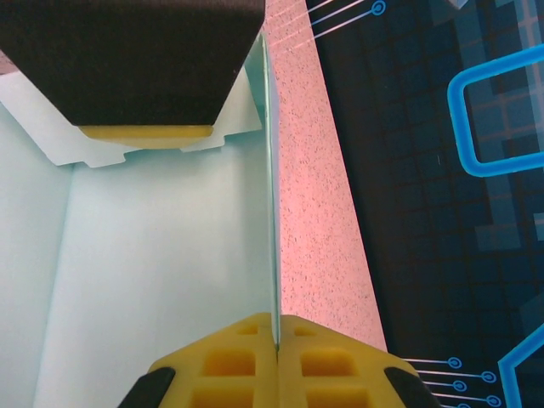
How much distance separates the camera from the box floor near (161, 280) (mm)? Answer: 143
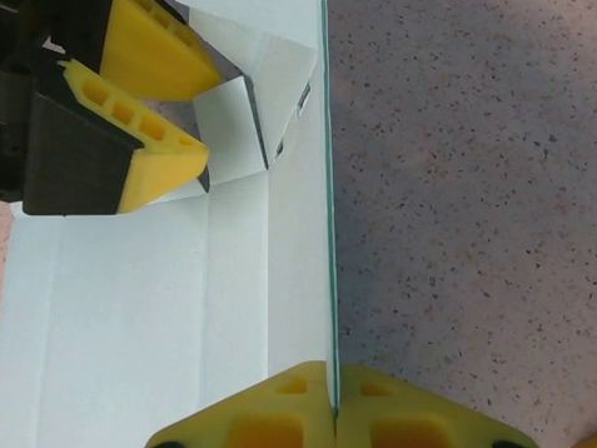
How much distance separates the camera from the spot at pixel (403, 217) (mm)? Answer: 268
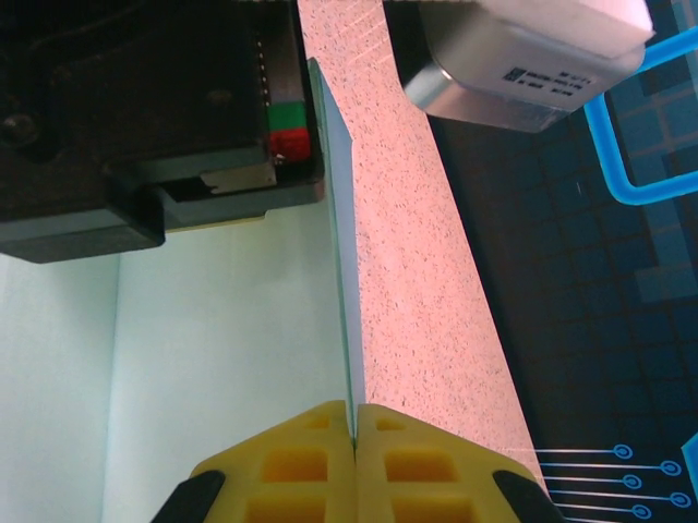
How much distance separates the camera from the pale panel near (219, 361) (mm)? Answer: 133
